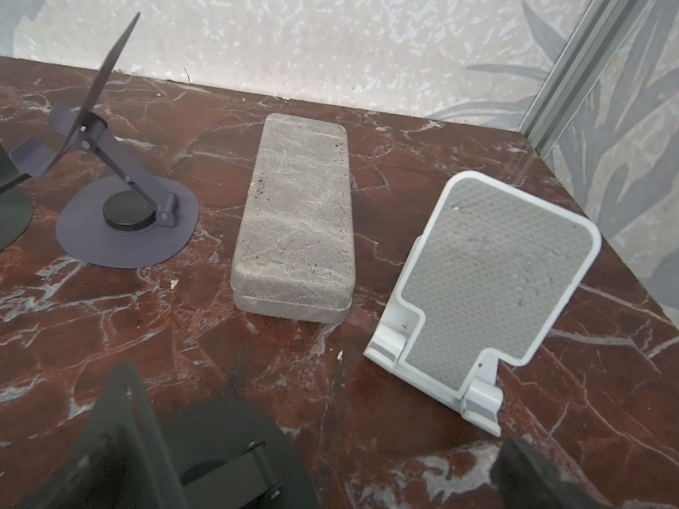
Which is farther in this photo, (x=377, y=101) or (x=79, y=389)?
(x=377, y=101)

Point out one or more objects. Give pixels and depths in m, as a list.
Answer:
- purple stand (128,230): 0.225 m
- white stand (494,284): 0.180 m
- black stand (223,429): 0.170 m
- grey case (298,225): 0.217 m

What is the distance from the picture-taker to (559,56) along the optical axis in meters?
0.44

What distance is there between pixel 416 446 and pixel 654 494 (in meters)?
0.12

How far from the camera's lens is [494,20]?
1.340 ft

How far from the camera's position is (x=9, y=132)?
0.26 meters

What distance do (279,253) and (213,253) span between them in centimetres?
5.8

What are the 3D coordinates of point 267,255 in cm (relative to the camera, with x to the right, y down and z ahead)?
(-3.9, 0.0, 19.8)

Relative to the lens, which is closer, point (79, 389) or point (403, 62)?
point (79, 389)

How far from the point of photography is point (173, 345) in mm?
189

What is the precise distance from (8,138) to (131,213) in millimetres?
130

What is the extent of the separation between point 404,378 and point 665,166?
13.05 inches

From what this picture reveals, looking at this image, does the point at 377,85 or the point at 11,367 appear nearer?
the point at 11,367

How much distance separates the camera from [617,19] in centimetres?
39.1

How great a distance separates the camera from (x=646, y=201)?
379 mm

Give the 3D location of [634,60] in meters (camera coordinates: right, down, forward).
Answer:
(0.289, -0.180, 0.394)

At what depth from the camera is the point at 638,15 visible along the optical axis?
38.8 centimetres

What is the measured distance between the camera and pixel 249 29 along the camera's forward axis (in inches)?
14.89
